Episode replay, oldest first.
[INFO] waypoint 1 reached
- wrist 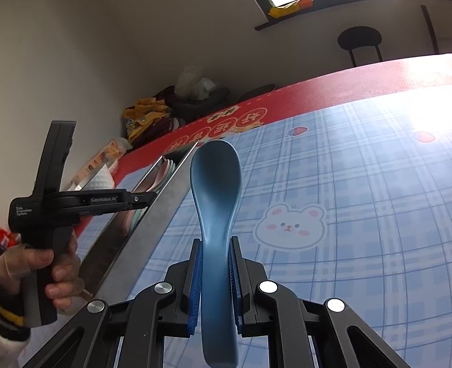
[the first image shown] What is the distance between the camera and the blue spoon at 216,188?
14.2 cm
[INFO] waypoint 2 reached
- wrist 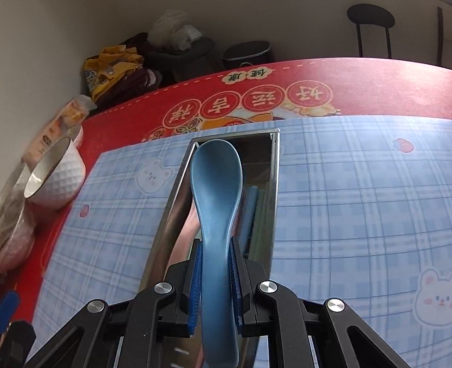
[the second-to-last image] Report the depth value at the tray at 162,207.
26.9 cm
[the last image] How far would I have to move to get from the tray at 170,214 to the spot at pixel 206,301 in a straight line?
10.5 cm
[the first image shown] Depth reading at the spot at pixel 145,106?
104.6 cm
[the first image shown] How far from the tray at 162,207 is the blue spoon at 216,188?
15.0 cm
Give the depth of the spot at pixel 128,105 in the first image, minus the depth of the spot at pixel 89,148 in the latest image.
69.8 cm
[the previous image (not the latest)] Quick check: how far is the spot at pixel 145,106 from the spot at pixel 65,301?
107.5 cm
